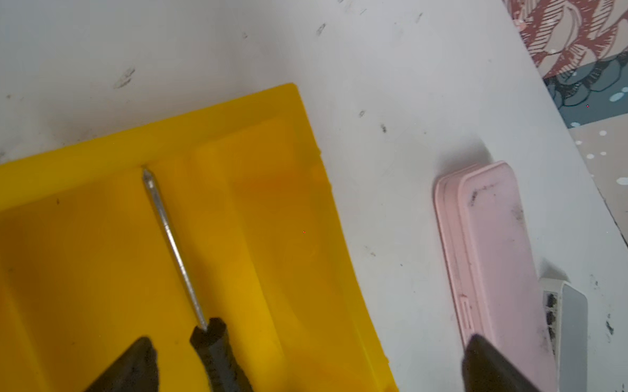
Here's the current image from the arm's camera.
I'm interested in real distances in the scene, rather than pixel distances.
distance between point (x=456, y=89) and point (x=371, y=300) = 20.1 cm
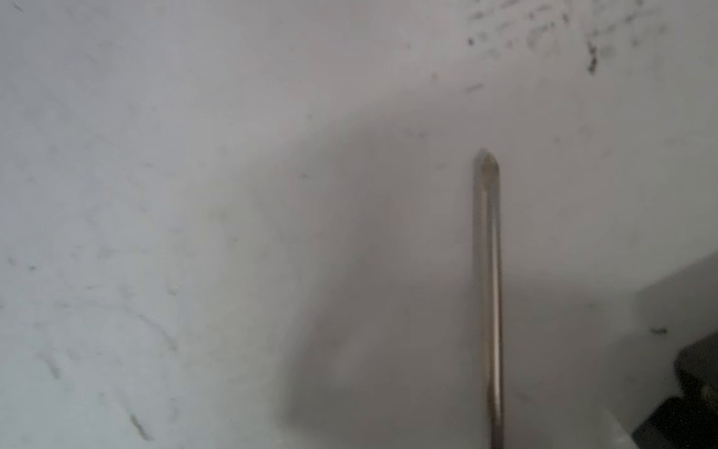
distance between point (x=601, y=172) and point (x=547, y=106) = 1.9 cm
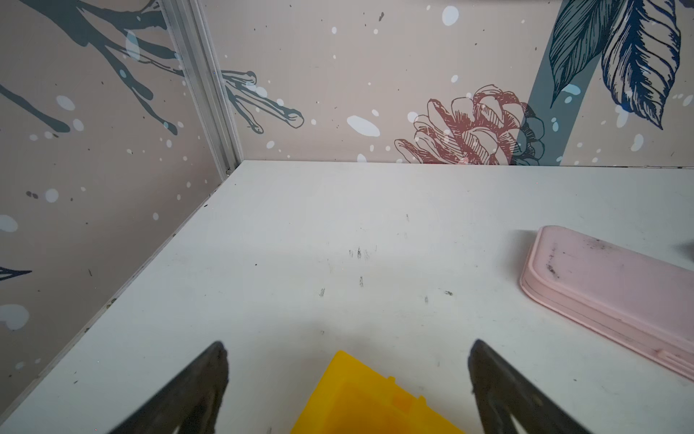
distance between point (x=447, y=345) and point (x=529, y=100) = 41.7 cm
